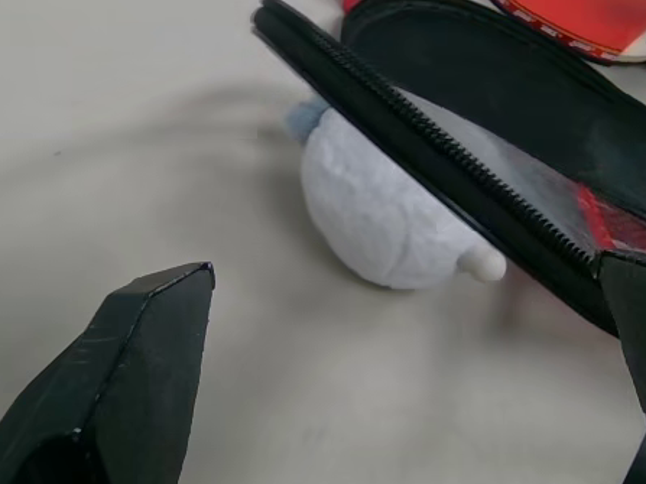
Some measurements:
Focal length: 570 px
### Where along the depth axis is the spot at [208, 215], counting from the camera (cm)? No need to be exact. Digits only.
22

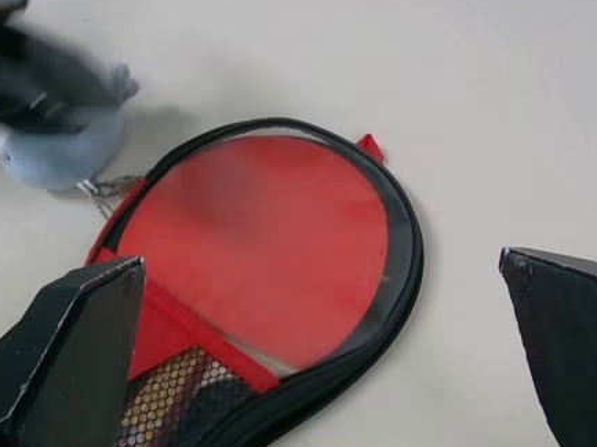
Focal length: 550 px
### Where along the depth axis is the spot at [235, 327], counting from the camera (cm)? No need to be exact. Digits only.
28

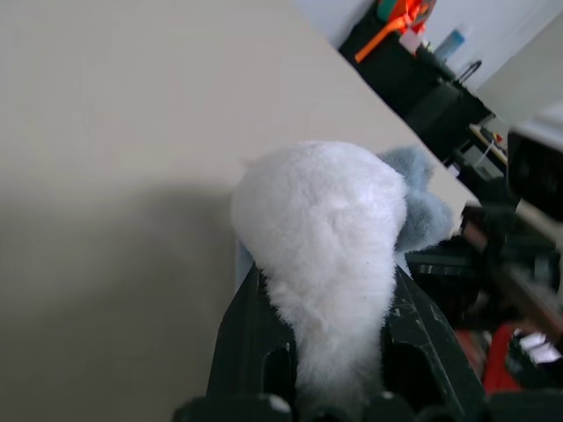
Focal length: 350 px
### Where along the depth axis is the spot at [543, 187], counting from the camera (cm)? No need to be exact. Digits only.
14

